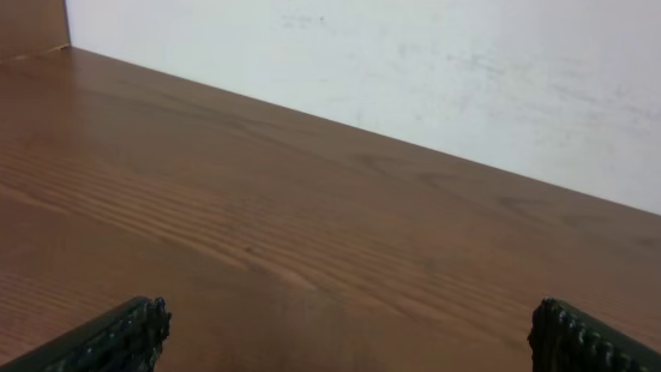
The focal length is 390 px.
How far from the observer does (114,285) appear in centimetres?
29.2

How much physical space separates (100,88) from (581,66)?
2.156 feet

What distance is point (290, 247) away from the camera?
36.1 cm

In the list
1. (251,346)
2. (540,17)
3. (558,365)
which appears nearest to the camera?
(558,365)

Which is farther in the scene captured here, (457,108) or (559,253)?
(457,108)

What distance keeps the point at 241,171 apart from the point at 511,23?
39.5 centimetres

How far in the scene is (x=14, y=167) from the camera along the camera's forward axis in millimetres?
379

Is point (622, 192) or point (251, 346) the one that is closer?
point (251, 346)

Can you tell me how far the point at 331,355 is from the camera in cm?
27.7

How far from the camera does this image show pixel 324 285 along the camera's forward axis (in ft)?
1.085

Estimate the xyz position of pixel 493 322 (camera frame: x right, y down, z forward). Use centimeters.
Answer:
(14.2, 11.9, 33.2)

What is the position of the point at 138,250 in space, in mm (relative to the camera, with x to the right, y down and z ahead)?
(-155, 52, 324)

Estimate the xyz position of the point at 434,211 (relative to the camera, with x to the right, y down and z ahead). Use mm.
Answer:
(125, 31, 460)

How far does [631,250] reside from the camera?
1.568 ft

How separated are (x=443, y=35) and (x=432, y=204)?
0.776 feet

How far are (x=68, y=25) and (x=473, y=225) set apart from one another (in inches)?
27.02

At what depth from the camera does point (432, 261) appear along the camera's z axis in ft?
1.264

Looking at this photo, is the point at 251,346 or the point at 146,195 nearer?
the point at 251,346

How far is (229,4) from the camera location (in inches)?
22.50

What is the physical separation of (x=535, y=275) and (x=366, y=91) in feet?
1.123

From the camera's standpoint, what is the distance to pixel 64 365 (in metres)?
0.068

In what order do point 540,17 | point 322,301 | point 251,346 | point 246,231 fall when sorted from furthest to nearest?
point 540,17
point 246,231
point 322,301
point 251,346

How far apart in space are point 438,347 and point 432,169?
297 millimetres
